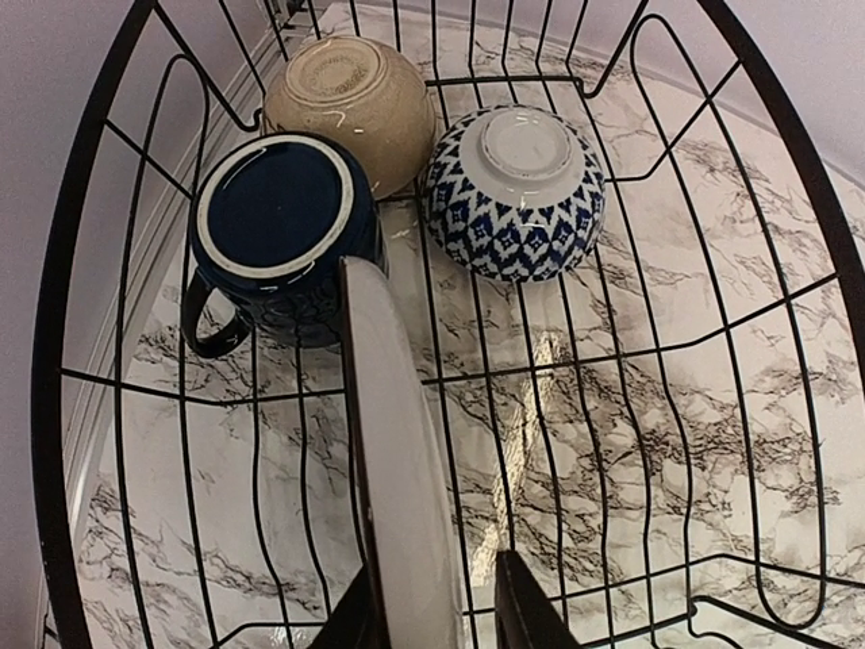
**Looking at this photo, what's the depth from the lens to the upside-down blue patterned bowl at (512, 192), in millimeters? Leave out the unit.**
223

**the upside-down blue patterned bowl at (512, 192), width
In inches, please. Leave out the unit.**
4.0

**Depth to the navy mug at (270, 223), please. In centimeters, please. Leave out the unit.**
17.7

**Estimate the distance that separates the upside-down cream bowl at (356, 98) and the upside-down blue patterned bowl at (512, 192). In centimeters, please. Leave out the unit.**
9.8

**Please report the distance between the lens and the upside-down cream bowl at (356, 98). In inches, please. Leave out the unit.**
8.6

